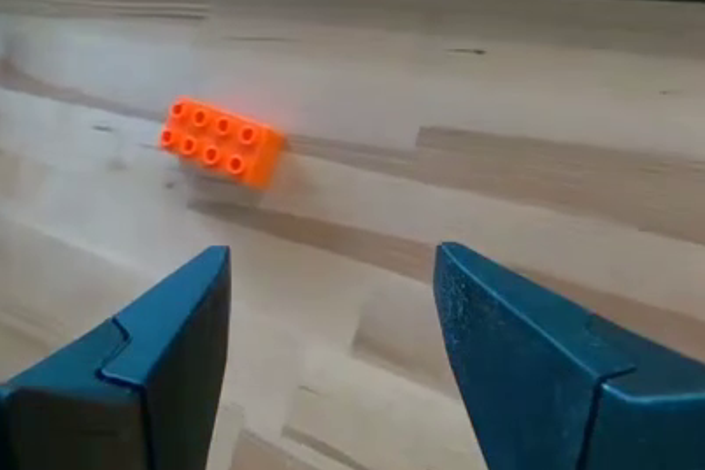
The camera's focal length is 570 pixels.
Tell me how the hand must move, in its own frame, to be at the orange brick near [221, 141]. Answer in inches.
1.7 in left, then 1.4 in down, then 7.5 in forward.
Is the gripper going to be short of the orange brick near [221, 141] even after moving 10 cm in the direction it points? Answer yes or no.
Yes.
